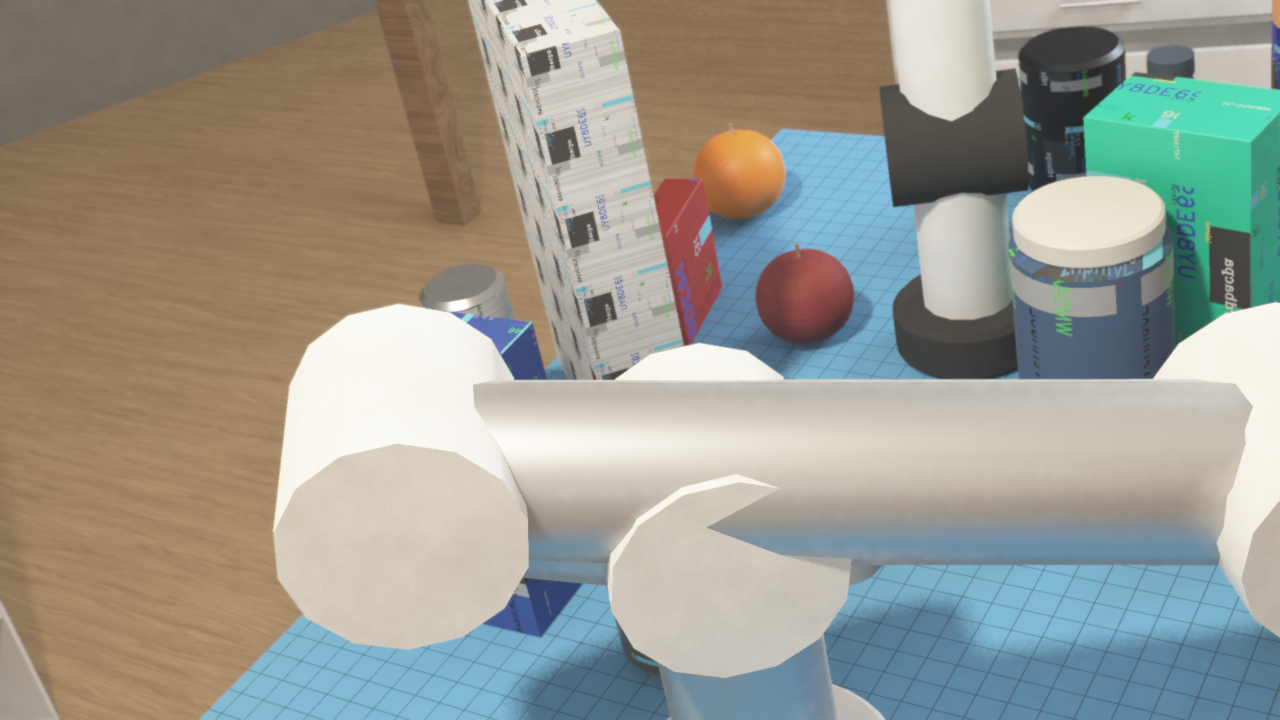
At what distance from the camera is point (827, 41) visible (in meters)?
3.683

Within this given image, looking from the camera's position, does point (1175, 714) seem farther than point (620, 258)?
No

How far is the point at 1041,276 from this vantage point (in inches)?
36.83

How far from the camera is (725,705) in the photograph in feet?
2.389

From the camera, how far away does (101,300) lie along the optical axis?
3.277 metres

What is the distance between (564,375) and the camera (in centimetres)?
118.3

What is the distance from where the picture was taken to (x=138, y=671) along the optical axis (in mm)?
2307

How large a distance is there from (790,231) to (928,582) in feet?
1.394

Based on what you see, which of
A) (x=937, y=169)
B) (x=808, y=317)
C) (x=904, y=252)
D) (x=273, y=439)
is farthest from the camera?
(x=273, y=439)

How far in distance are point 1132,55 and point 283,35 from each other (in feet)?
7.531

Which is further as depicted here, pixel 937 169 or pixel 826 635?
pixel 937 169

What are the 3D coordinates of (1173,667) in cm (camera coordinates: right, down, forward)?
(26.4, 15.2, 84.9)

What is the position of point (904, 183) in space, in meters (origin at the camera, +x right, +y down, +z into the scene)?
(0.158, -0.106, 1.027)

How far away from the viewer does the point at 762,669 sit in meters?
0.718

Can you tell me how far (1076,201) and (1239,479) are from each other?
1.109ft

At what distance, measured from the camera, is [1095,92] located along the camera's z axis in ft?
3.943

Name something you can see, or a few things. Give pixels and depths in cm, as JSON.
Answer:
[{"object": "box", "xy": [580, 180], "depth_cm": 93.0}]

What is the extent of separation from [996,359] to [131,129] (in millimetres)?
3297
